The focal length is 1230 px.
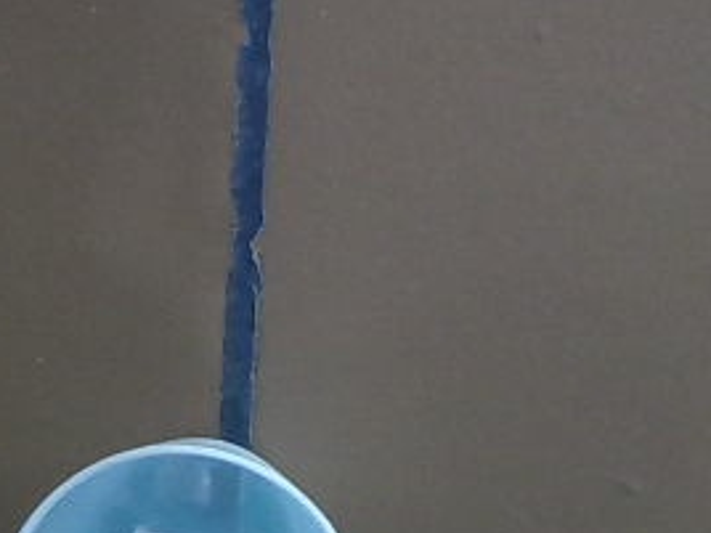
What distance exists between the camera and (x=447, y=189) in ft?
1.118

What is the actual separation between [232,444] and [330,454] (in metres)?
0.027

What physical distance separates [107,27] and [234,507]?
5.33 inches

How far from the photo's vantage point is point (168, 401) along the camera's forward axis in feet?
1.098

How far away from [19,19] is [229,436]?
0.424 ft

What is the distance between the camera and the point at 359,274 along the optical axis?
1.112 feet

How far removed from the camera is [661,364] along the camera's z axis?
1.134ft

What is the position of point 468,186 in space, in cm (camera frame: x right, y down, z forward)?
(3.1, -2.2, 34.1)

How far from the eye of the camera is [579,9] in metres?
0.343

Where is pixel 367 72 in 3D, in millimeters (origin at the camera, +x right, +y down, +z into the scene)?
(3, -54, 339)

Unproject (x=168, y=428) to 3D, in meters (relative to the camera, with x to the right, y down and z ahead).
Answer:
(-0.051, 0.044, 0.335)

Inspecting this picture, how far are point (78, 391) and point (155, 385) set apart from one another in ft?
0.069

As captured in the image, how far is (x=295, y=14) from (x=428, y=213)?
66 mm

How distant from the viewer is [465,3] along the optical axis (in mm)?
341

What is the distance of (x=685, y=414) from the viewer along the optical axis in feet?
1.136

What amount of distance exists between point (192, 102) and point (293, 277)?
0.056 metres

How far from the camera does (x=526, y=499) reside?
0.343 metres

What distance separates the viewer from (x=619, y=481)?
1.131 ft
